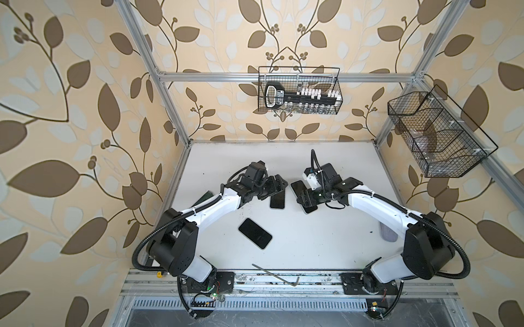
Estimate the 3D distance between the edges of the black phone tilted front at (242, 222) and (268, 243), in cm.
14.3
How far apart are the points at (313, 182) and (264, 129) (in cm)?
52.1
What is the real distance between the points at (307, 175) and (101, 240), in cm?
73.8
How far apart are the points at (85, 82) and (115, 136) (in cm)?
18.2
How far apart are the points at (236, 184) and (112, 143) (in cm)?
46.3
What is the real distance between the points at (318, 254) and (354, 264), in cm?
14.5
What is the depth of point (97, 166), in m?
0.63
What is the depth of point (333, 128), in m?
1.19
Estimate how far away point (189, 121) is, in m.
1.16
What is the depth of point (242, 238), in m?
0.86
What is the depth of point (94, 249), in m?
0.63
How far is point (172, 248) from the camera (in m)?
0.45
